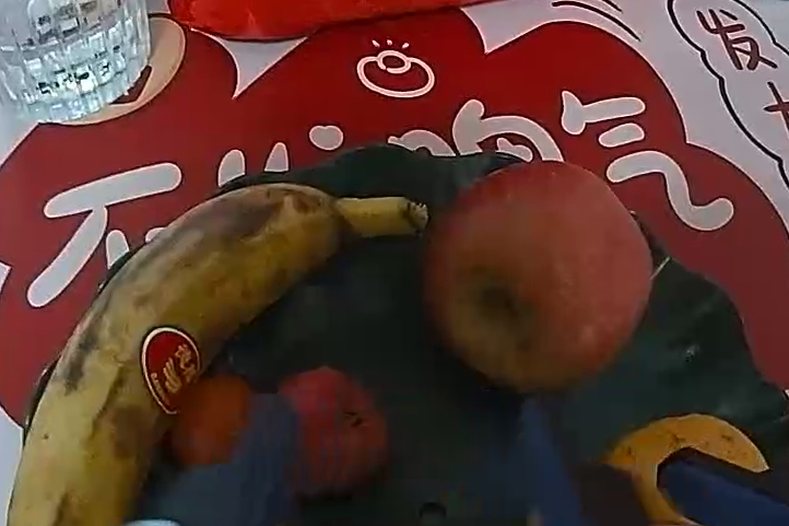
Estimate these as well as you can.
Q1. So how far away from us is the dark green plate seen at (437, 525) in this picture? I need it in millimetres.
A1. I'd say 184mm.

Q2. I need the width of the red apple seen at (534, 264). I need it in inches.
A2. Probably around 2.6in.

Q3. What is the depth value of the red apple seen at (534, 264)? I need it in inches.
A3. The camera is 6.8in from the red apple seen at (534, 264).

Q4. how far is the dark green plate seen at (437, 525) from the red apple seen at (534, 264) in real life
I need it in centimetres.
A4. Roughly 8.1cm in a straight line.

